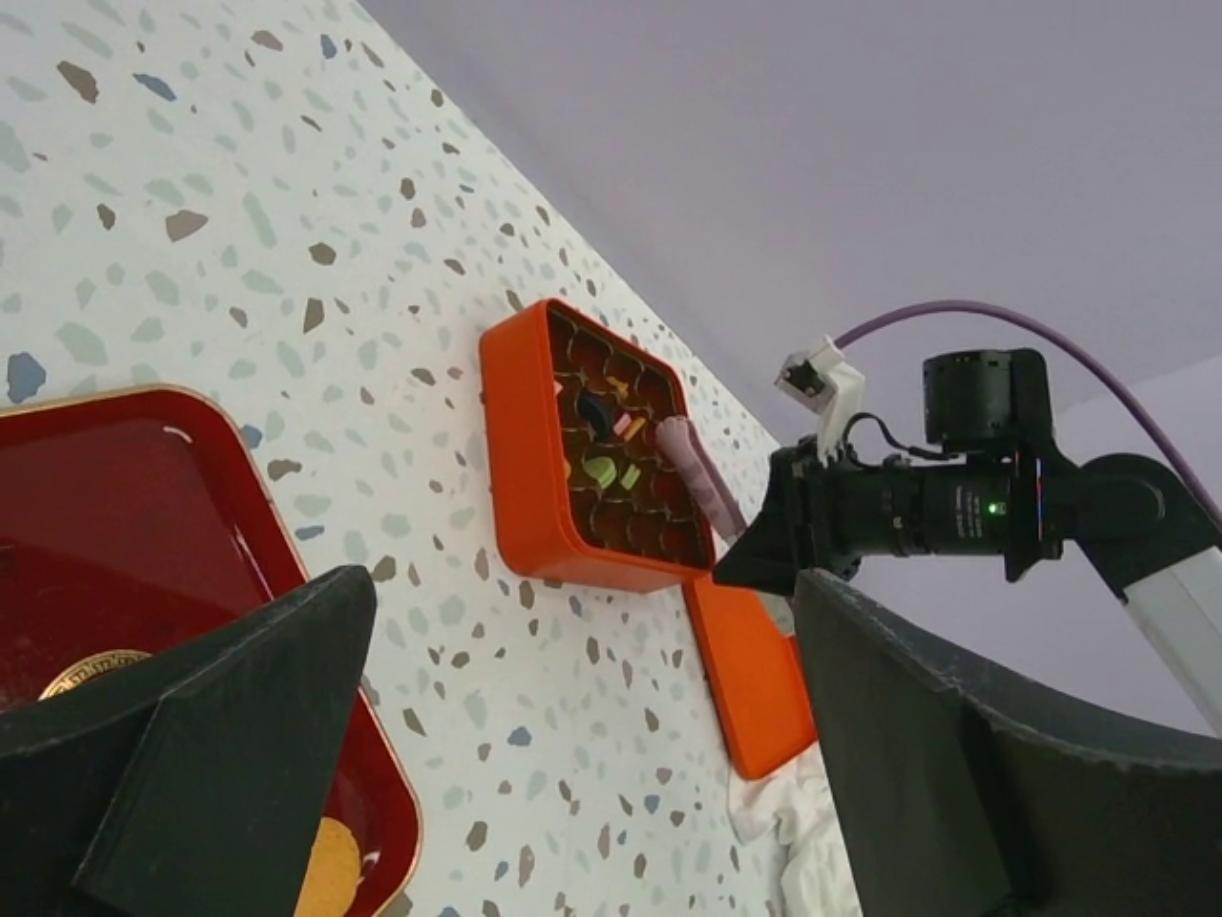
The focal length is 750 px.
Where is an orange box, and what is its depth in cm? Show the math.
Position in the image: (642, 539)
Edge pixels: (583, 316), (609, 588)
Span in pixels = √((609 - 583)² + (588 - 316)²) = 273 px
Physical span ≈ 19.7 cm
Depth = focal length × physical span / span in pixels = 750 × 19.7 / 273 = 54.1 cm
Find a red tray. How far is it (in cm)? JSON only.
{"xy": [142, 530], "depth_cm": 29.9}
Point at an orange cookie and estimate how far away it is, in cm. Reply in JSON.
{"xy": [333, 877], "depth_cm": 30.5}
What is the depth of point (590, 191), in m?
0.710
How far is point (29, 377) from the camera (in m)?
0.285
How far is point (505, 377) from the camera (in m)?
0.501
